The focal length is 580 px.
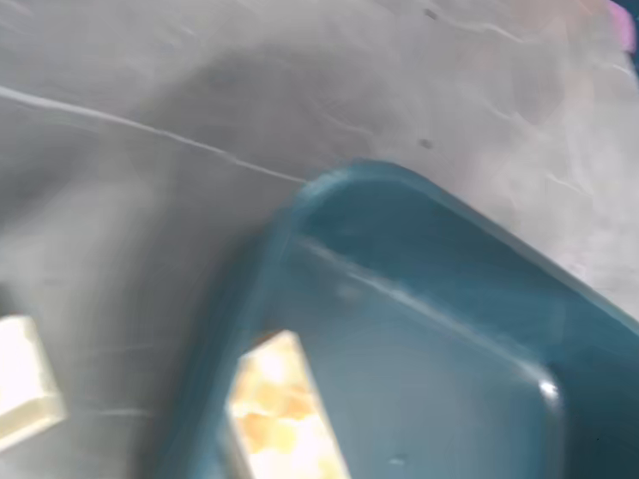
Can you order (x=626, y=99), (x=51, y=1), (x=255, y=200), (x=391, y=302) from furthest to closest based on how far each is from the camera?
(x=626, y=99)
(x=391, y=302)
(x=255, y=200)
(x=51, y=1)

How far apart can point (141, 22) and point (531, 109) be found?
0.234 meters

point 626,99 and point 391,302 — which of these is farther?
point 626,99

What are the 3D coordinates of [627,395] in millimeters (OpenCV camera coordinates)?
(154, 73, 291)

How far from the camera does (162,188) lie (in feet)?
0.695

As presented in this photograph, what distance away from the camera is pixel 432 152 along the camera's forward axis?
0.294 meters

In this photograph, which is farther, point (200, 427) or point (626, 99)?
point (626, 99)

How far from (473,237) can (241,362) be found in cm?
10.7

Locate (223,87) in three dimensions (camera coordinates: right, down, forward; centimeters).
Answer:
(-3.9, -5.7, 23.1)

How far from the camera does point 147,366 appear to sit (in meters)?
0.202

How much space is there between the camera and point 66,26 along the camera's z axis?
198 millimetres

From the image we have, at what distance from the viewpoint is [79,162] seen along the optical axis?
19.6 cm

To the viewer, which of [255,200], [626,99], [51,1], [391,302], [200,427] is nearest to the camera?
[200,427]

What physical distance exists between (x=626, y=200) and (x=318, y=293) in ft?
0.873

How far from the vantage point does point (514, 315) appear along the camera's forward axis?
0.279 meters

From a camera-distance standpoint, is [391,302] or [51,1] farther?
[391,302]

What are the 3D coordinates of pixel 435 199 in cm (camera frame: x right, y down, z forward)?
(3.9, -1.3, 19.7)

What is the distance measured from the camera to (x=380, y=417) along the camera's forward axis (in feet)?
0.829

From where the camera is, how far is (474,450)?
0.283 meters

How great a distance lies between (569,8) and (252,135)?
264 mm

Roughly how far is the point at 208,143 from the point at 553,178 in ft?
0.737

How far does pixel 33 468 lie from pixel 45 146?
0.316ft

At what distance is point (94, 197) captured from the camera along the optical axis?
0.650 feet
